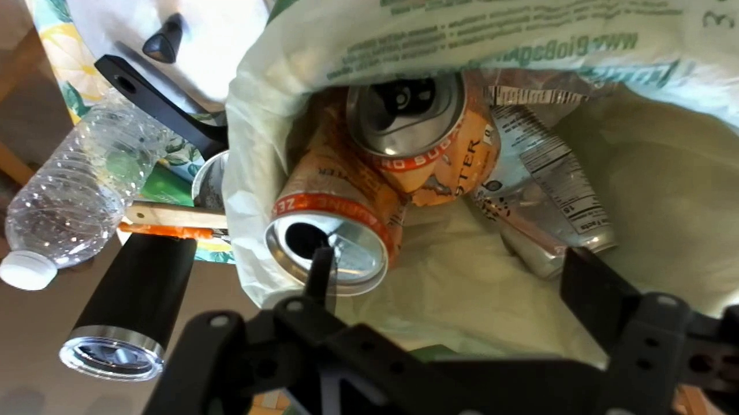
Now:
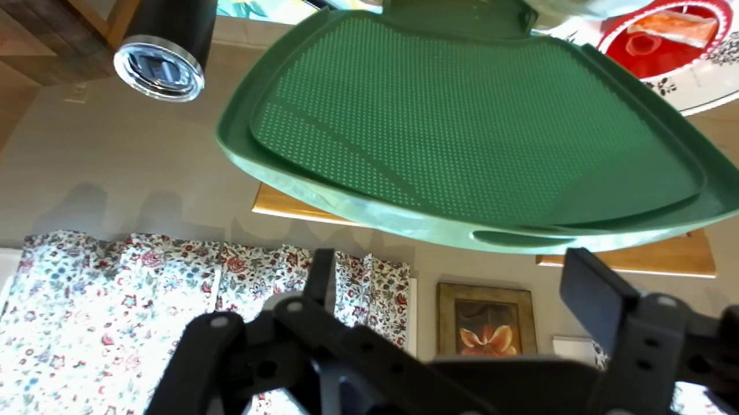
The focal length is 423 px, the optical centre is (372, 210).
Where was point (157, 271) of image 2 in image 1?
out of view
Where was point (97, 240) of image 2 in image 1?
out of view
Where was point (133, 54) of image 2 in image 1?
[82, 346]
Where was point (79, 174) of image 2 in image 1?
[17, 374]
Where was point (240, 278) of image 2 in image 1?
out of view
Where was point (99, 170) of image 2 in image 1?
[41, 369]
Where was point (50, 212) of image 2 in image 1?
out of view
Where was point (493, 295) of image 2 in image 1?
out of view
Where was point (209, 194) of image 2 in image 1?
hidden
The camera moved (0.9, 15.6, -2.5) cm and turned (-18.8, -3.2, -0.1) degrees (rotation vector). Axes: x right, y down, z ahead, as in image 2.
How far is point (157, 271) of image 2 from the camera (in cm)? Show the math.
Same point in image 1: out of view, so can't triangulate
Estimated depth: about 119.9 cm
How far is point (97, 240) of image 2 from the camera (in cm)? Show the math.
Same point in image 1: out of view, so can't triangulate
Estimated depth: about 123.6 cm
